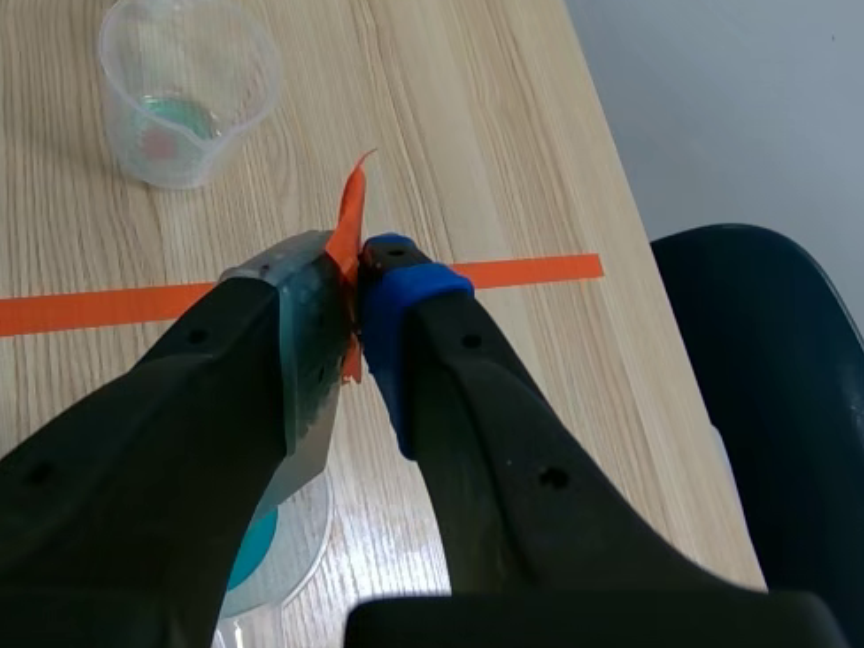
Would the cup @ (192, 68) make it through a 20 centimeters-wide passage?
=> yes
